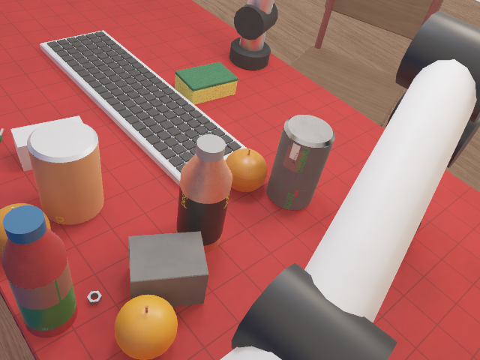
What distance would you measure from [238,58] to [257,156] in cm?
33.5

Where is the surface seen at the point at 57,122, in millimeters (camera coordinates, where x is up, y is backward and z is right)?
(66, -497, -209)

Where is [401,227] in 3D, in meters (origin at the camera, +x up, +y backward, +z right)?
(-0.034, -0.305, 0.114)

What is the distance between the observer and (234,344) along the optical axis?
28.6 centimetres

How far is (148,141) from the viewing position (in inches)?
25.35

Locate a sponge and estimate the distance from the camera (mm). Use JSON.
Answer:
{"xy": [205, 82], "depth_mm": 746}

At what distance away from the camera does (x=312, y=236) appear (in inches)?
22.76

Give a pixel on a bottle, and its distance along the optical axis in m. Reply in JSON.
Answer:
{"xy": [38, 273], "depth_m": 0.360}

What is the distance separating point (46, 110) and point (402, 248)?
0.585 metres

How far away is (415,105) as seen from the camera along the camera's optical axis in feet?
1.168

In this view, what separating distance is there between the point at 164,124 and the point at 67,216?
0.735 feet

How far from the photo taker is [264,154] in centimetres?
68.7

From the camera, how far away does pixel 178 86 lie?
765mm

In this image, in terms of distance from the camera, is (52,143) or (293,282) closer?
(293,282)

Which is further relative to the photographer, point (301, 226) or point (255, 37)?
point (255, 37)

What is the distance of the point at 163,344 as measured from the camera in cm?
40.5

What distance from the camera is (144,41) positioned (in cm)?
88.8

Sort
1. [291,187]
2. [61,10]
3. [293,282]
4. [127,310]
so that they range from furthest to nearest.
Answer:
[61,10] → [291,187] → [127,310] → [293,282]

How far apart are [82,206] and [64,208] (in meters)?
0.019
